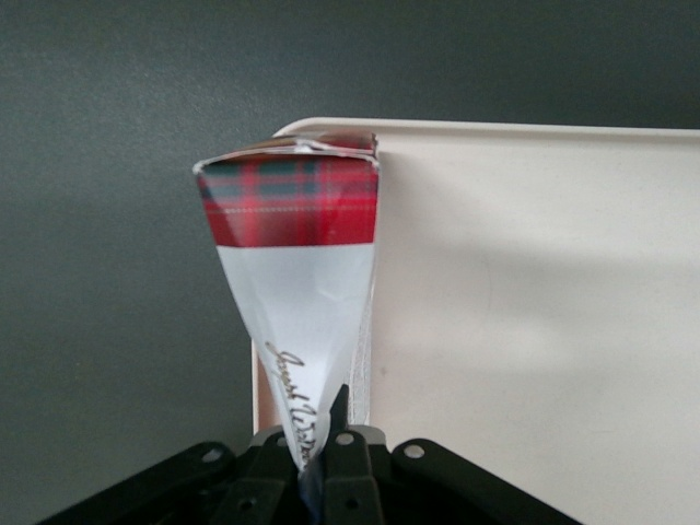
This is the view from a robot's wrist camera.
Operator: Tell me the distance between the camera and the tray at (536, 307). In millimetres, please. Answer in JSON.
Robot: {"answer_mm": 223}
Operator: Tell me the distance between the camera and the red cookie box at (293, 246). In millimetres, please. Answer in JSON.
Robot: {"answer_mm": 100}
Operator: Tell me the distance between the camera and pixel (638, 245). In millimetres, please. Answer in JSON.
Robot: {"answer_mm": 217}
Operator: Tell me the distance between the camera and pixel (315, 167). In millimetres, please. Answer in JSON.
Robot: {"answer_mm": 96}
